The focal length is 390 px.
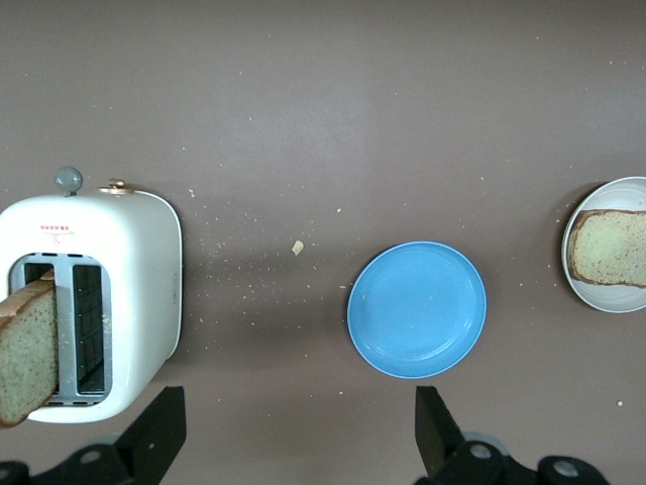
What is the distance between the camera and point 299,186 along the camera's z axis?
523mm

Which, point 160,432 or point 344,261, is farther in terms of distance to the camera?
point 344,261

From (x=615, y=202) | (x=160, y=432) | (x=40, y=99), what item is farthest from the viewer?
(x=615, y=202)

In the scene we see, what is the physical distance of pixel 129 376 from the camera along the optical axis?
1.242ft

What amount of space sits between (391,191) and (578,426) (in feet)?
1.617

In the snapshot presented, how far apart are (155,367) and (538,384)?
1.822ft

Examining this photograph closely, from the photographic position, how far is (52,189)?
19.39 inches

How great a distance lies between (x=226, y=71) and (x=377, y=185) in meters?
0.242

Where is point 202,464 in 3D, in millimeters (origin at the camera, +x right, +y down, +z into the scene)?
(-183, 321, 572)

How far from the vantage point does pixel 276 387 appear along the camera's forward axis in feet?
1.852

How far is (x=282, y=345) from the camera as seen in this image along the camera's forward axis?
0.555 m

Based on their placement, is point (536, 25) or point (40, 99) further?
point (536, 25)

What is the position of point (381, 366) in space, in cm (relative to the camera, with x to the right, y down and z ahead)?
(7.7, 17.0, 55.4)

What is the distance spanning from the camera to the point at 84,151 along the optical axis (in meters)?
0.489

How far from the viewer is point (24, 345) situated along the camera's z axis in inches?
12.89

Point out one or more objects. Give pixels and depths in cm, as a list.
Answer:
- blue plate (418, 308): 56.0 cm
- white toaster (136, 263): 37.1 cm

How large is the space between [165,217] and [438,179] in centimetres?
36.0

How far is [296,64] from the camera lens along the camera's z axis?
0.498 meters
